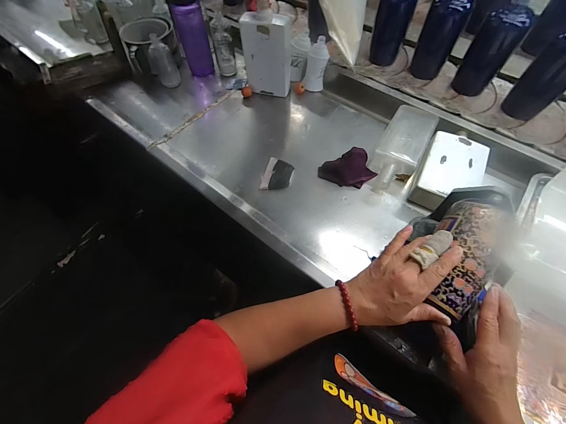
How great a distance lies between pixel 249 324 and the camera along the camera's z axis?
1.123 feet

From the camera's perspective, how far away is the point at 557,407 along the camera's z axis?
349 millimetres

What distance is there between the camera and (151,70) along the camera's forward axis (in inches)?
28.87

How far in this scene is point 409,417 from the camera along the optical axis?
293mm

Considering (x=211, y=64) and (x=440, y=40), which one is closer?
(x=440, y=40)

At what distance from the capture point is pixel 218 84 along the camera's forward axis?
29.22 inches

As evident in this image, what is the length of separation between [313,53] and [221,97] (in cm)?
25.9

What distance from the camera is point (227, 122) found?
719mm

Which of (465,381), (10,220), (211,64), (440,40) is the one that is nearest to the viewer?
(465,381)

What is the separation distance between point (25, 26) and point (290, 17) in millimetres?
982

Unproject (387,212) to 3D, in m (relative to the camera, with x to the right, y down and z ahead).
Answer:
(0.206, 0.002, 0.515)

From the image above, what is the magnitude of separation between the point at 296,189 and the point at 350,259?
17.8 centimetres

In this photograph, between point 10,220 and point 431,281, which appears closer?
point 431,281

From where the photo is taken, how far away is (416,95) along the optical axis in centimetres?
62.3

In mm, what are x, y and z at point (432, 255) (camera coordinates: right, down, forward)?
(188, 54, 328)

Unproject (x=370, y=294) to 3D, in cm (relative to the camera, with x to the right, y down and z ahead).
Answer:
(11.0, 10.4, 32.7)

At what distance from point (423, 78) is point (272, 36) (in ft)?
1.29

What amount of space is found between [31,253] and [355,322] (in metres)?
1.48

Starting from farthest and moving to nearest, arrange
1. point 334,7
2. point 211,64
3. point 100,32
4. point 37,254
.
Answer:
point 37,254 > point 100,32 > point 211,64 > point 334,7

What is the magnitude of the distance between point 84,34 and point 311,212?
968 millimetres

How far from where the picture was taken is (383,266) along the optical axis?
13.37 inches

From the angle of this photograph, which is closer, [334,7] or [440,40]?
[334,7]

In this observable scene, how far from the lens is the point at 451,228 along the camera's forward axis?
35.5 cm
